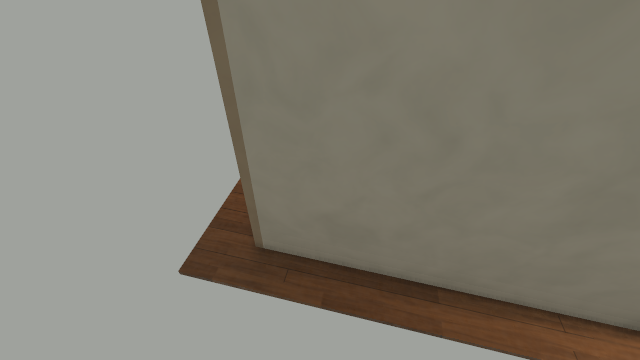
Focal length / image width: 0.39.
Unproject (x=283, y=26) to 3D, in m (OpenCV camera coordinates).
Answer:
(-0.152, -0.639, 1.080)

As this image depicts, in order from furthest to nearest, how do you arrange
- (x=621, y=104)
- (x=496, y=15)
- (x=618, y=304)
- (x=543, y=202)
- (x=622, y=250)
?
(x=618, y=304) > (x=622, y=250) > (x=543, y=202) > (x=621, y=104) > (x=496, y=15)

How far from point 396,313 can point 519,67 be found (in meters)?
1.746

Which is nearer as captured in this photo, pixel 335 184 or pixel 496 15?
pixel 496 15

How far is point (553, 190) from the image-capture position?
4.323 ft

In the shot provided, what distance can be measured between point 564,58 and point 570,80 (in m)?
0.098

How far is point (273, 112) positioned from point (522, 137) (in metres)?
1.188

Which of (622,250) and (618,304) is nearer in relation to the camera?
(622,250)

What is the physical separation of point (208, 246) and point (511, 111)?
7.703ft

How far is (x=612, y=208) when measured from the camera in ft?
4.310

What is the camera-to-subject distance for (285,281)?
6.913 feet

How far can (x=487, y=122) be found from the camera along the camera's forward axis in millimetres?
1163

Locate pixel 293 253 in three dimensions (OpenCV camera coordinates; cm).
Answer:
(-23.2, 64.4, 227.2)

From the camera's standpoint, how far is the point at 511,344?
1842 millimetres

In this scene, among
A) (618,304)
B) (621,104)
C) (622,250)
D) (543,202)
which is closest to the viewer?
(621,104)

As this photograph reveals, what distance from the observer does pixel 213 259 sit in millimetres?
2221

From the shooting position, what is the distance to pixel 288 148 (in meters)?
1.505

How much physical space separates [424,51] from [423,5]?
15.8 centimetres

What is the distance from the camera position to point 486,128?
1.181 meters

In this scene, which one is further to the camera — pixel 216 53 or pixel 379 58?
pixel 216 53

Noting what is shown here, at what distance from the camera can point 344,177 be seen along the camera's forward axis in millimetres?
1561

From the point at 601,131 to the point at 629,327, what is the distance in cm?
193.3

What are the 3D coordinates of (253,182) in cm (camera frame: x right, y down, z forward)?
(-45.3, 1.7, 176.6)
